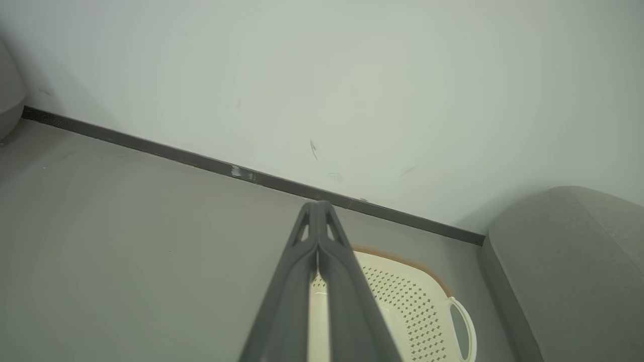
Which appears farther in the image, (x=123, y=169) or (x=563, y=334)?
(x=123, y=169)

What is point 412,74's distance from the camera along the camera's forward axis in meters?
0.48

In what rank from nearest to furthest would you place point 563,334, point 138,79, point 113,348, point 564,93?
point 113,348
point 563,334
point 564,93
point 138,79

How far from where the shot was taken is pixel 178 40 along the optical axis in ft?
1.60

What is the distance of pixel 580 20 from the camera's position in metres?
0.38

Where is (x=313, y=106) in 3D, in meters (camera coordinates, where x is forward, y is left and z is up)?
(0.548, 0.020, 0.155)

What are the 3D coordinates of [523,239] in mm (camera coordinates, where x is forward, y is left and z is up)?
(543, -463, -147)

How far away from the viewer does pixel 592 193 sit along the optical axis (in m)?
0.49

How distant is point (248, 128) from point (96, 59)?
1.243ft

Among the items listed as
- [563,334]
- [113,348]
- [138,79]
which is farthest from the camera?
[138,79]

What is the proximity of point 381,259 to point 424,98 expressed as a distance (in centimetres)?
34.0

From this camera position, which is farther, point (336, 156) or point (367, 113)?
point (336, 156)

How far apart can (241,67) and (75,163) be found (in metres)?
0.47

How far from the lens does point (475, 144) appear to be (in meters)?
0.56

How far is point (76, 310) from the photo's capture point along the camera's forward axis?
14.04 inches

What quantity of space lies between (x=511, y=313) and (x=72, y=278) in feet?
2.89

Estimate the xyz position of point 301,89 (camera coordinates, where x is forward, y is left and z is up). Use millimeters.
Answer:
(526, 45, 186)

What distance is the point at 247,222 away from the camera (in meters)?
0.59

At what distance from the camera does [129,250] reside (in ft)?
1.49

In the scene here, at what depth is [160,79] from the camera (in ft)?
1.79

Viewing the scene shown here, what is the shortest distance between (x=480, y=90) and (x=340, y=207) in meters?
0.45

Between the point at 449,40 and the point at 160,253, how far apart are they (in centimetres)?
68.0

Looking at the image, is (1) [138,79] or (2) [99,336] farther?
(1) [138,79]
